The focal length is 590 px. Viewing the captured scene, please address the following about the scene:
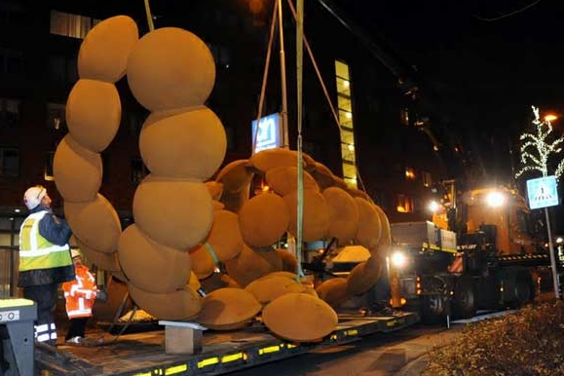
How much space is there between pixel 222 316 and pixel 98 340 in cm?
189

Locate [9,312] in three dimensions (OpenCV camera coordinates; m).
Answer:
(-2.27, 1.03, 4.82)

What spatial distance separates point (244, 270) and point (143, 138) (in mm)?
4416

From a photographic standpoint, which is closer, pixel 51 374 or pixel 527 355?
pixel 51 374

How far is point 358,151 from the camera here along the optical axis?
44.6 meters

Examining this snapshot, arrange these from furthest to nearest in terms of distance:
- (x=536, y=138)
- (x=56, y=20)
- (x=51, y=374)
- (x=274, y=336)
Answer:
(x=56, y=20) → (x=536, y=138) → (x=274, y=336) → (x=51, y=374)

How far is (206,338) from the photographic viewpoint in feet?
28.0

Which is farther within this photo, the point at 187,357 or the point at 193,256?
the point at 193,256

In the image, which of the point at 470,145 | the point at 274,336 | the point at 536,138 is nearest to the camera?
the point at 274,336

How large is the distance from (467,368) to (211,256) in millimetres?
4175

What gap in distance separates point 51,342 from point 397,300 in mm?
8848

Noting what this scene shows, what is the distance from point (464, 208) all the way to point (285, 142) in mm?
7115

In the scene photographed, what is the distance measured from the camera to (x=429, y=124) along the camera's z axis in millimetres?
16421

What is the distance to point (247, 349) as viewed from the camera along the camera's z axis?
722 cm

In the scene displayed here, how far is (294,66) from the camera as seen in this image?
39096mm

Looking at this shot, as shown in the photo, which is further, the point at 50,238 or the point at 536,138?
the point at 536,138

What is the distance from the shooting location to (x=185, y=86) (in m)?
6.10

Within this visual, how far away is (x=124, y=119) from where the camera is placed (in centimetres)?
3092

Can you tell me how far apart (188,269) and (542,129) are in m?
20.1

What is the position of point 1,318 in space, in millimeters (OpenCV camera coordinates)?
(-2298, 1066, 4748)

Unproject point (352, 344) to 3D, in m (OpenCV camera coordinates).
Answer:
(1.38, 3.08, 11.70)

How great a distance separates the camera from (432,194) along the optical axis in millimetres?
18329

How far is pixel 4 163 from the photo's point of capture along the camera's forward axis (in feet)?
89.5
